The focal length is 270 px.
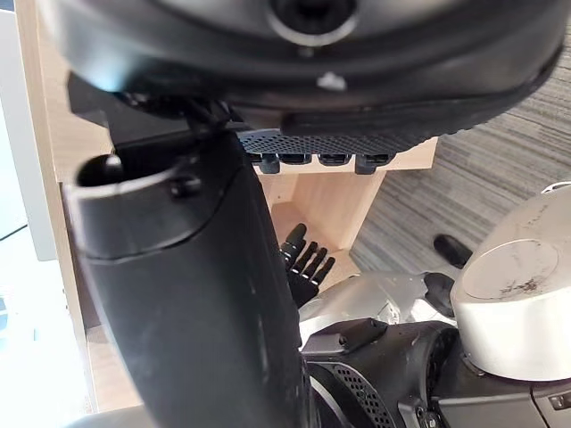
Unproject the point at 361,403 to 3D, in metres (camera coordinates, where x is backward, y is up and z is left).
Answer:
(-0.145, -0.100, -0.038)

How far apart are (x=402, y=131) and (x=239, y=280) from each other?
5.2cm

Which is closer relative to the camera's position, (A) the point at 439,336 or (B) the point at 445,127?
(B) the point at 445,127

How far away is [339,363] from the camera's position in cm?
16.1

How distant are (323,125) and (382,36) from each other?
2.2cm

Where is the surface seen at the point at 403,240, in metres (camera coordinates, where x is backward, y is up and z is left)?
(-0.911, -0.074, -0.380)

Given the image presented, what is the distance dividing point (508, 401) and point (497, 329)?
32mm

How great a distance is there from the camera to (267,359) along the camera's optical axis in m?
0.066

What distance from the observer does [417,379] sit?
0.143 m

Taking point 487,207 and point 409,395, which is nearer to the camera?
point 409,395

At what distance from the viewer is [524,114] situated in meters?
0.627

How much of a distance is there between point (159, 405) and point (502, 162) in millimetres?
845

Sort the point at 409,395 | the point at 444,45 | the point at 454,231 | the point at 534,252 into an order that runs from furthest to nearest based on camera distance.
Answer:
the point at 454,231 > the point at 409,395 > the point at 534,252 > the point at 444,45

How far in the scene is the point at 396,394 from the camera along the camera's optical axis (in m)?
0.140

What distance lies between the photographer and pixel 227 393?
0.064 meters

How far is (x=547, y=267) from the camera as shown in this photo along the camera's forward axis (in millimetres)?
101

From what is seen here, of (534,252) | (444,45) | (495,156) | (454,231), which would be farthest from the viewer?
(454,231)

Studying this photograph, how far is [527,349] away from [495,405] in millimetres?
31

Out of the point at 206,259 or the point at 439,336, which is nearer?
the point at 206,259

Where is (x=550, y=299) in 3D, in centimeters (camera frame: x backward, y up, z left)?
(-9.4, -2.9, -9.2)

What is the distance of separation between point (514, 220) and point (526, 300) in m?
0.048

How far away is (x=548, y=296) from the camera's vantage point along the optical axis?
0.095 meters

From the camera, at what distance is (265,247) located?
0.067 m
